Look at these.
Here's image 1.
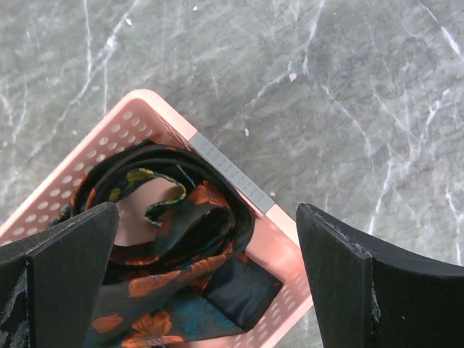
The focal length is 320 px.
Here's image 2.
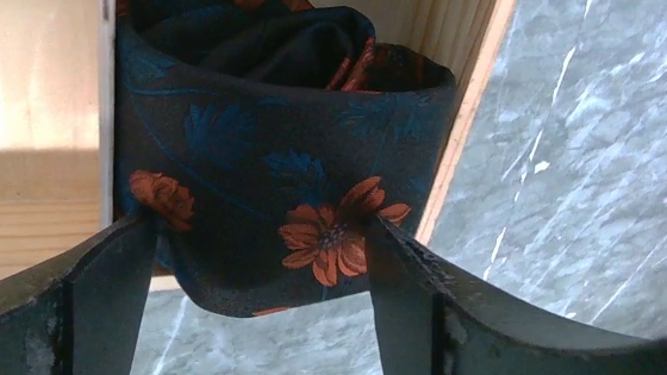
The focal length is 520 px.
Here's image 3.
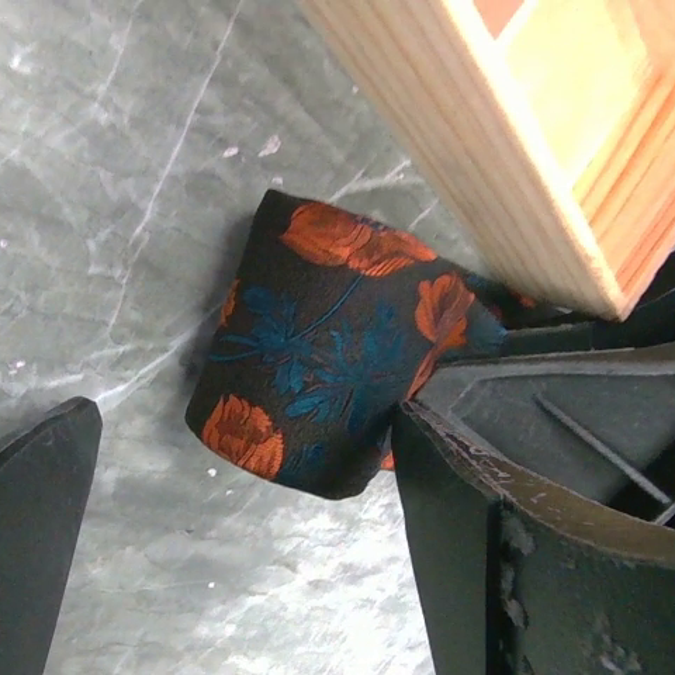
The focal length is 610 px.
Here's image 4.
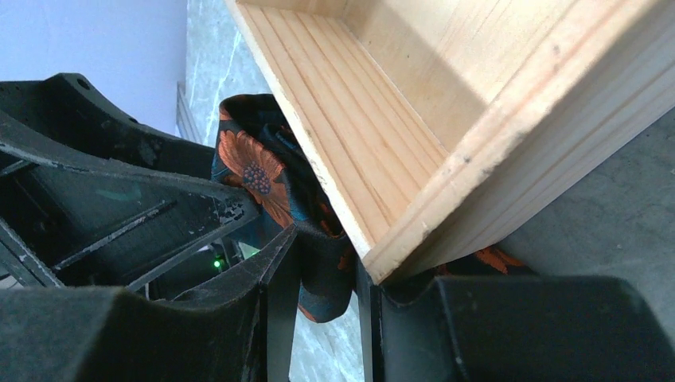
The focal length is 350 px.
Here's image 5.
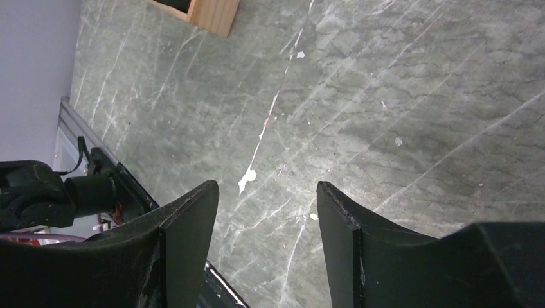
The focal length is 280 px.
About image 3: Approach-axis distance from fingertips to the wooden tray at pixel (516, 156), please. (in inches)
About 2.4 inches

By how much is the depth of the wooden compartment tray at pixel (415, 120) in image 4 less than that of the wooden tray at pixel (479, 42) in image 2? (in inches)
1.6 inches

